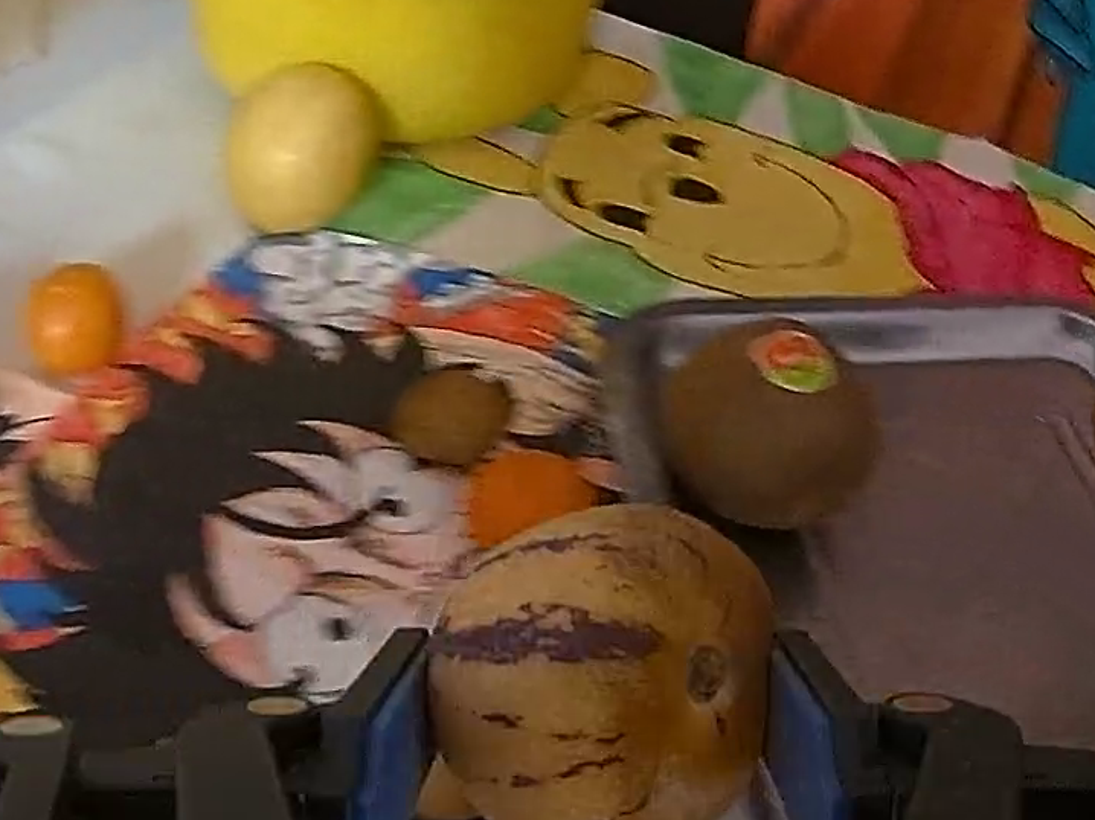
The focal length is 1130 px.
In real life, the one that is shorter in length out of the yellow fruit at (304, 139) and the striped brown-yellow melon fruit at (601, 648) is the striped brown-yellow melon fruit.
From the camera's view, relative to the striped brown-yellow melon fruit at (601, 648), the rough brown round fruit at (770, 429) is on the right.
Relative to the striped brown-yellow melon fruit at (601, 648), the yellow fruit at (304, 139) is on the left in the image.
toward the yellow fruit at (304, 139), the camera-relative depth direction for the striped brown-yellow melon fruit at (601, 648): farther
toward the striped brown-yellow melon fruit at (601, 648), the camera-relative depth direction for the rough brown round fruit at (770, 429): closer
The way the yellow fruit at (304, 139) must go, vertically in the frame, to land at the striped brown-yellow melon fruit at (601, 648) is down.
